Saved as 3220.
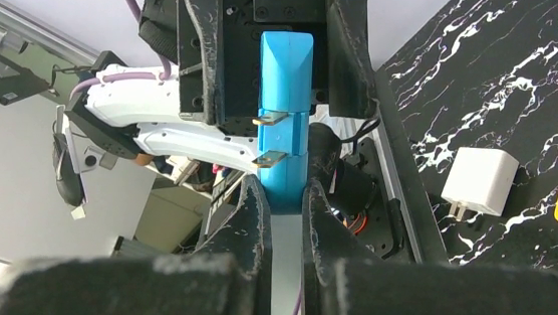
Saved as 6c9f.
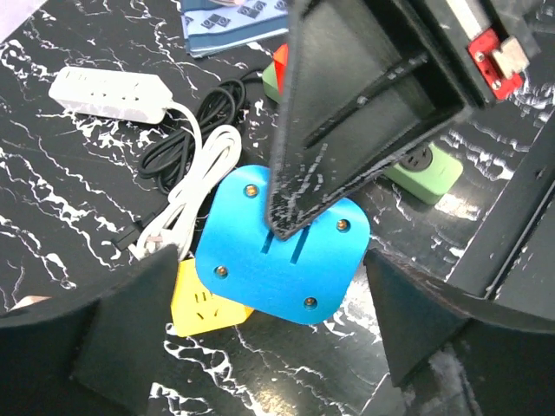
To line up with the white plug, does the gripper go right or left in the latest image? left
